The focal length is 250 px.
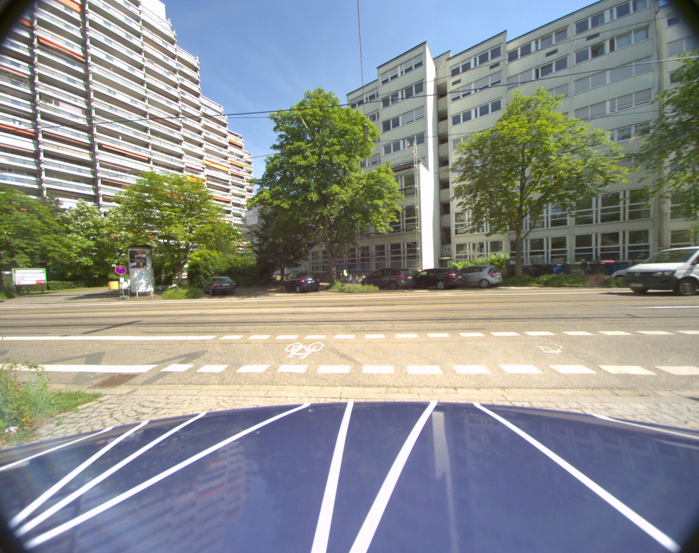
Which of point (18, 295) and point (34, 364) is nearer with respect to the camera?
point (34, 364)

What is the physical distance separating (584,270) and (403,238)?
15046 millimetres

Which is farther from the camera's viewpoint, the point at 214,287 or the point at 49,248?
the point at 49,248

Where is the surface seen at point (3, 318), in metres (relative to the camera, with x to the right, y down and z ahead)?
(-16.56, 1.85, 11.69)

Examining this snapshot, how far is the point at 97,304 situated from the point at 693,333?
26933 mm

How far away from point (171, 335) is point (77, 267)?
41.2 metres

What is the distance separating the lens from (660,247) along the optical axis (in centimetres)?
2440

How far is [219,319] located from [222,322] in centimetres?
77

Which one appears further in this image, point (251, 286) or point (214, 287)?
point (251, 286)

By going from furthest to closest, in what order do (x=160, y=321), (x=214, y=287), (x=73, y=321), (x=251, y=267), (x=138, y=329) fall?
(x=251, y=267)
(x=214, y=287)
(x=73, y=321)
(x=160, y=321)
(x=138, y=329)

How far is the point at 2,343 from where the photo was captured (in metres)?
6.86

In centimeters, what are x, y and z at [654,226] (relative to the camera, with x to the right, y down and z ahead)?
(2692, -469, 2173)

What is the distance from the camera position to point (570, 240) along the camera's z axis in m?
24.9

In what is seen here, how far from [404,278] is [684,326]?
11544 millimetres

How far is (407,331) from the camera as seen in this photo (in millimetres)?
6525

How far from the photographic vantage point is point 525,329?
6.31 metres

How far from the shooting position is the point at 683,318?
681 cm

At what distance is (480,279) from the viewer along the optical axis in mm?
16559

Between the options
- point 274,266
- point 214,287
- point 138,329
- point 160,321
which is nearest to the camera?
point 138,329

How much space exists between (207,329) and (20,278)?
41.3 m

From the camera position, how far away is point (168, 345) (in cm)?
616

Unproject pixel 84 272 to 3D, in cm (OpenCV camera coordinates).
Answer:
(-3608, -94, 3319)

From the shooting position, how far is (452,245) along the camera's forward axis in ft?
96.4
